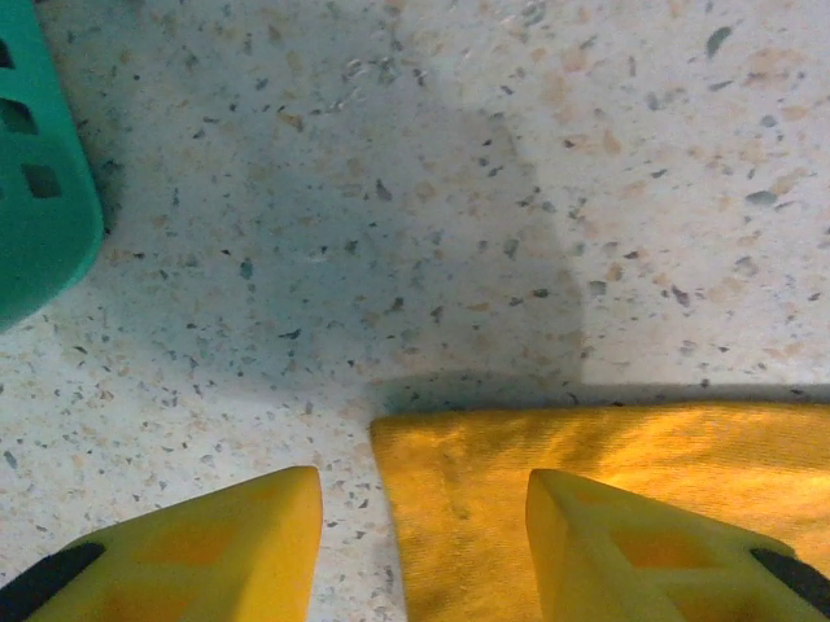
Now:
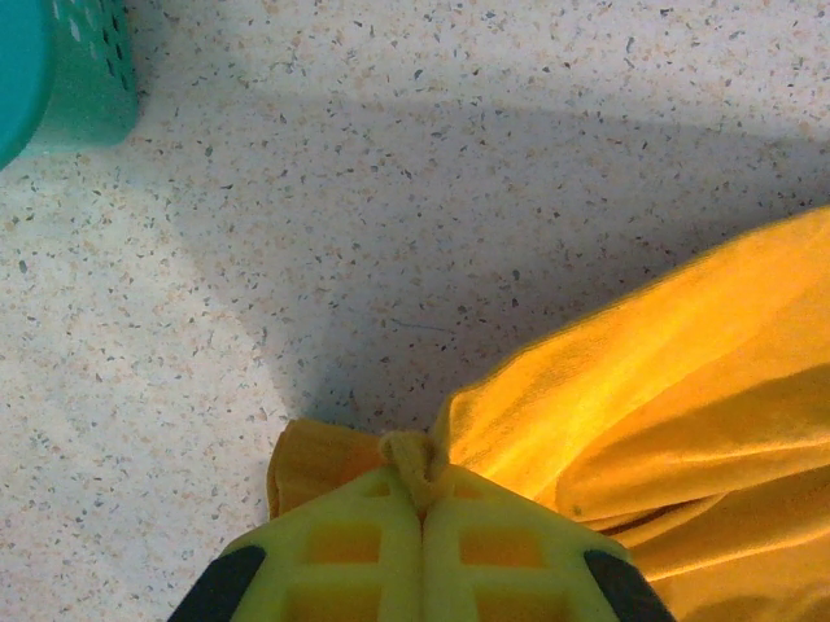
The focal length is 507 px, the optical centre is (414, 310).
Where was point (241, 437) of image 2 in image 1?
out of view
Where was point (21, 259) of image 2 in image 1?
[5, 449]
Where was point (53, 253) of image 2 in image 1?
[45, 441]
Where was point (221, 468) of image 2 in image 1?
out of view
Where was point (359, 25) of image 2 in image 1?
out of view
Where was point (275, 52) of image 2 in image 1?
[351, 38]
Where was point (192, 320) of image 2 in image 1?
hidden
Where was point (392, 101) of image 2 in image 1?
[643, 125]
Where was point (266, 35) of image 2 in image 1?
[326, 0]
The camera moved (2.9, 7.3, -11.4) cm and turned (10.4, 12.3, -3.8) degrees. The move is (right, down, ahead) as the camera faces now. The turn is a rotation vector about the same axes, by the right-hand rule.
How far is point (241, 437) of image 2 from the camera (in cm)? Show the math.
Match in image 1: out of view, so can't triangulate
Depth by eye ≈ 22.1 cm
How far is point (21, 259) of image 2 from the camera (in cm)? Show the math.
Match in image 1: (5, 449)
Lens distortion: small
Without the rotation = (5, 449) rotated by (-10.4, -12.3, 3.8) degrees = (-279, 564)
Parallax in y = 564 − 259 = 305 px
Pixels from centre = 564 − 310 = 254 px
Depth = (focal length × move down − pixels from centre × move ahead) ÷ parallax = (507 × 7.3 − 254 × (-11.4)) ÷ 305 = (3701.1 − (-2895.6)) ÷ 305 = 6596.7 ÷ 305 = 21.6 cm
